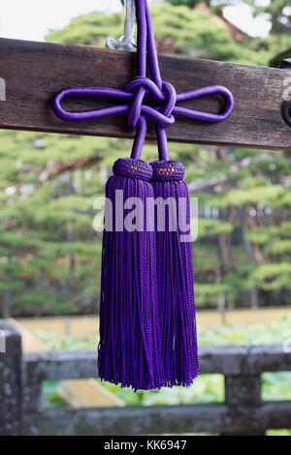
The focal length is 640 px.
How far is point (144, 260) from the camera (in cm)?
76.8
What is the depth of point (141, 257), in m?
0.766
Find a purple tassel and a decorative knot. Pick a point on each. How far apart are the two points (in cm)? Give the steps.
Purple tassel: pixel (129, 284), depth ≈ 76.2 cm
Decorative knot: pixel (155, 93), depth ≈ 80.5 cm
Offset across the image ≈ 23.8 cm
Depth offset = 80.5 - 76.2 = 4.3 cm
Distance = sqrt(offset across the image^2 + depth offset^2) = sqrt(23.8^2 + 4.3^2) = 24.2 cm
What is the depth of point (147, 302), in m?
0.765
